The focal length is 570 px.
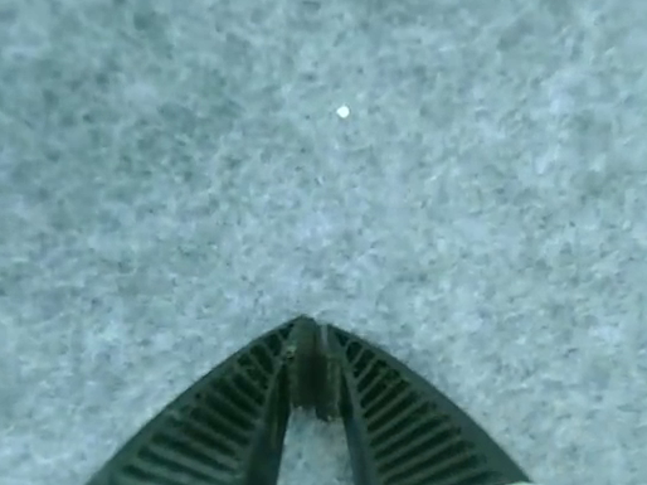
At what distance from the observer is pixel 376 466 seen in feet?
0.29

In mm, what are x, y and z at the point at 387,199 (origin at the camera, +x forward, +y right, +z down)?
(133, 15, -10)

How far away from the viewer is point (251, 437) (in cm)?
9.2

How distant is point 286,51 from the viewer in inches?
5.06

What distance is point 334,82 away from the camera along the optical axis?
129 millimetres

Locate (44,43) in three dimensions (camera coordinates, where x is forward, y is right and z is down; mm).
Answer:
(127, -60, -43)

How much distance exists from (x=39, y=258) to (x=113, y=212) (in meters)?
0.02

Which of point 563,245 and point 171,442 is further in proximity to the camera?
point 563,245

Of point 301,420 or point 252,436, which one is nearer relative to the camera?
point 252,436

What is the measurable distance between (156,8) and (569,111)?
95 mm

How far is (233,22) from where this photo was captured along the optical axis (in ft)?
0.42

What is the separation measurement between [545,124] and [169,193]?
88 millimetres

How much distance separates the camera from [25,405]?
142mm

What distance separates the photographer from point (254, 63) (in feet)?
0.42

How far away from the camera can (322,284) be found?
0.450ft

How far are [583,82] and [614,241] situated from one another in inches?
1.49

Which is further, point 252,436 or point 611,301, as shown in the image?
point 611,301

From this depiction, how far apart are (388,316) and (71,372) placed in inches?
2.98

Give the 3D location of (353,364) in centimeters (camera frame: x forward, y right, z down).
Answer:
(11.1, 0.6, 2.4)

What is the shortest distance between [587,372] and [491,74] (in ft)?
0.25

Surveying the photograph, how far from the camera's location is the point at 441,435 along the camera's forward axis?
0.09 metres
